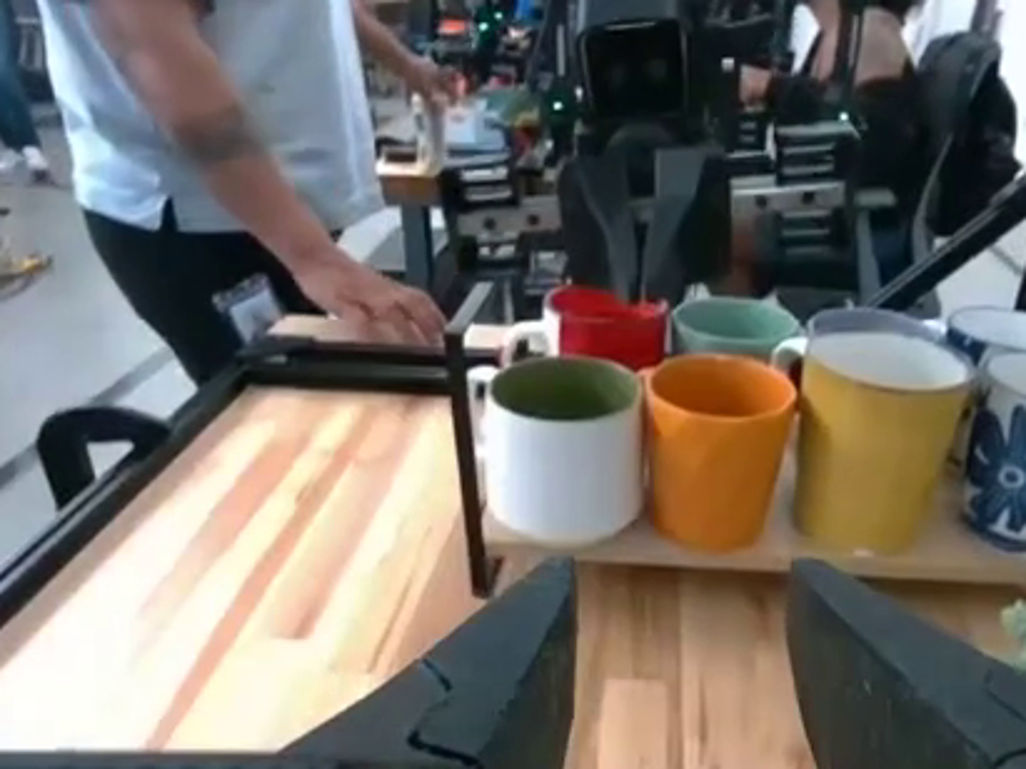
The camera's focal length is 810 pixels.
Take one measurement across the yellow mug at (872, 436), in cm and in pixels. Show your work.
Physical size ≈ 13.2 cm
Edge pixels: (872, 333), (872, 550)
Size in pixels = 550 - 333 = 217 px
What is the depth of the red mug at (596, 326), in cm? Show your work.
Physical size ≈ 10.8 cm
Edge pixels: (516, 325), (668, 328)
Size in pixels = √((668 - 516)² + (328 - 325)²) = 152 px
Distance from the camera = focal length · physical size / size in pixels = 810 · 10.8 / 152 = 57.6 cm
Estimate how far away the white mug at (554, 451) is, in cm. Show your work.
Physical size ≈ 9.6 cm
Edge pixels: (481, 455), (640, 448)
Size in pixels = √((640 - 481)² + (455 - 448)²) = 159 px
Distance from the camera = focal length · physical size / size in pixels = 810 · 9.6 / 159 = 48.9 cm
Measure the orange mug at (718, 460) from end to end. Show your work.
Physical size ≈ 12.2 cm
Edge pixels: (718, 355), (718, 550)
Size in pixels = 550 - 355 = 195 px
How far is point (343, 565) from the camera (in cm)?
55.0
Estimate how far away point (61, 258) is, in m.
4.092
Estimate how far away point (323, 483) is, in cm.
63.8
